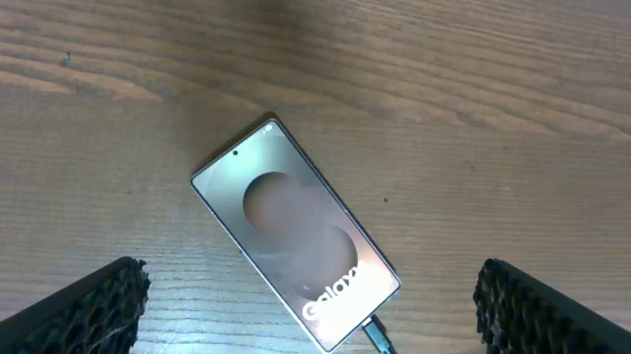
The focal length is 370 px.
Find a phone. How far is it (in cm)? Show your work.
Position in the image: (264, 191)
Edges: (230, 147), (364, 320)
Span in pixels = √((364 - 230)² + (320 - 147)²) = 219 px
Real span ≈ 16.4 cm
Depth = focal length × real span / span in pixels = 370 × 16.4 / 219 = 27.7 cm
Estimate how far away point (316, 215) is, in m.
0.281
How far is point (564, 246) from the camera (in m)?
0.329
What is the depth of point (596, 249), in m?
0.336
